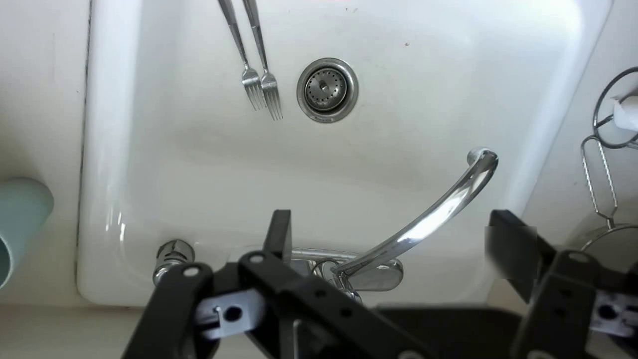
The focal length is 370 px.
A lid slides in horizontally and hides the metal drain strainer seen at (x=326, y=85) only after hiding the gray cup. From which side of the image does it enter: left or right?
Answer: left
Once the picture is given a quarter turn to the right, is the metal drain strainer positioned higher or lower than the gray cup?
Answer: lower
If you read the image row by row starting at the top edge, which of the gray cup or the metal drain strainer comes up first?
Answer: the metal drain strainer
